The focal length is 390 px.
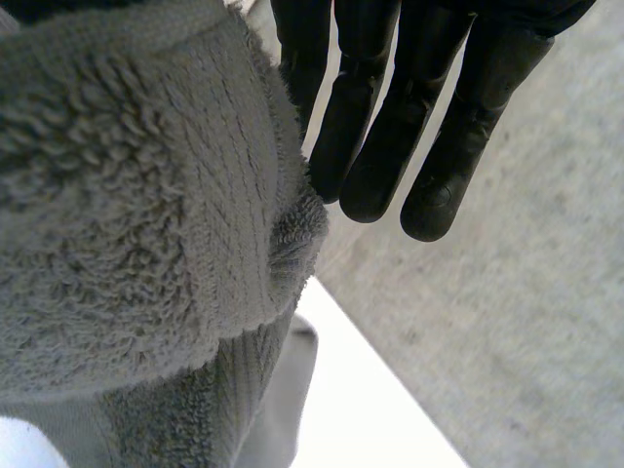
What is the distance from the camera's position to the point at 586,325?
55.5cm

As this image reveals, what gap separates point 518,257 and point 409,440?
0.327m

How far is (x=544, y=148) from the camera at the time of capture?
23.29 inches

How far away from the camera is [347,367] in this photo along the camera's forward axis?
1.991 ft

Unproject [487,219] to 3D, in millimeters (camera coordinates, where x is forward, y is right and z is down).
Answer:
(629, 293, -18)

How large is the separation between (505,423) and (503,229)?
30.8 cm

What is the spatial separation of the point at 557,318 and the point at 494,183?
22.6cm

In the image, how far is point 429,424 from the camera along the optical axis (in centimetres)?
64.5

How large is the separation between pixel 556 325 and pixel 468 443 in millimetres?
241

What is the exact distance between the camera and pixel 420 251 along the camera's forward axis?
0.682 m

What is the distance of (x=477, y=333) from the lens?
2.063 ft

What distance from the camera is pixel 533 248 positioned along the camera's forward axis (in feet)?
1.946

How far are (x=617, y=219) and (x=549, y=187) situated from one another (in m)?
0.097

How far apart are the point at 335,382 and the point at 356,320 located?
19.5 cm

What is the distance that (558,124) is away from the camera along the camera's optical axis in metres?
0.584

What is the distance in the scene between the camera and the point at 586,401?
0.552m

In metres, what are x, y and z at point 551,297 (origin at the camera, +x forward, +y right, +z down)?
(0.578, 0.369, 0.102)

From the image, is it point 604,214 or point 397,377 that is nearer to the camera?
point 604,214

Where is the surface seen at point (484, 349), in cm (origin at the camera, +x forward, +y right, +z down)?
(62.3, 28.6, 19.4)

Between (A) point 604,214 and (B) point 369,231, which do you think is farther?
(B) point 369,231
